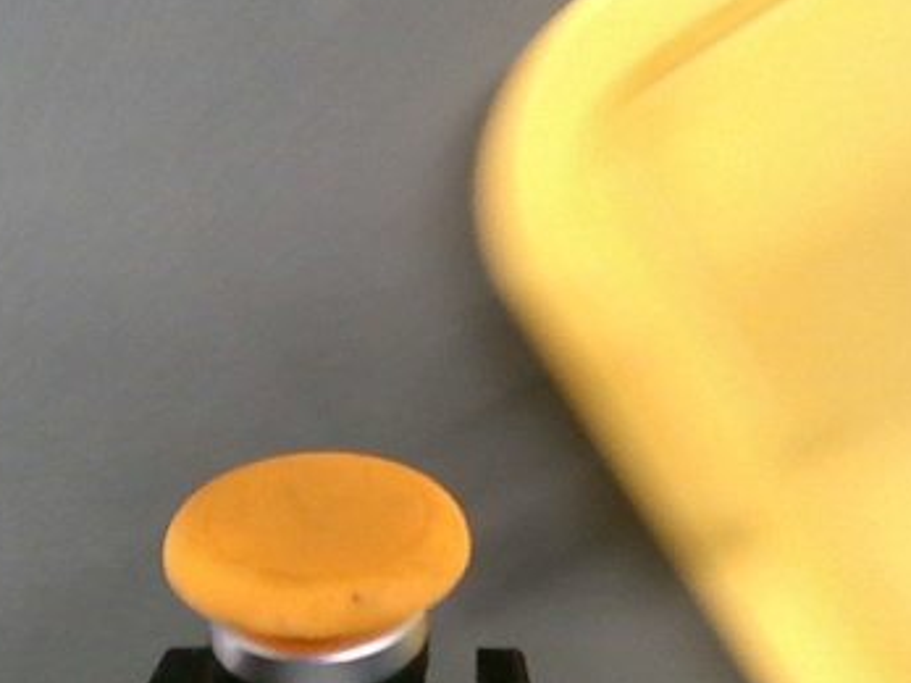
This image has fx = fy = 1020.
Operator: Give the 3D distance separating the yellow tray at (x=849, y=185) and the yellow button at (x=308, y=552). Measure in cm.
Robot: Straight line: 13.1 cm.
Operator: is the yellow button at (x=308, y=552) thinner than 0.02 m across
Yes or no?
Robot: no
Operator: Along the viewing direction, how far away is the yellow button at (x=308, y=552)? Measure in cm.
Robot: Depth: 12.7 cm.
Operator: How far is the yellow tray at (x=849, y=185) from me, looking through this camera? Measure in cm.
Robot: It's 19.2 cm away.
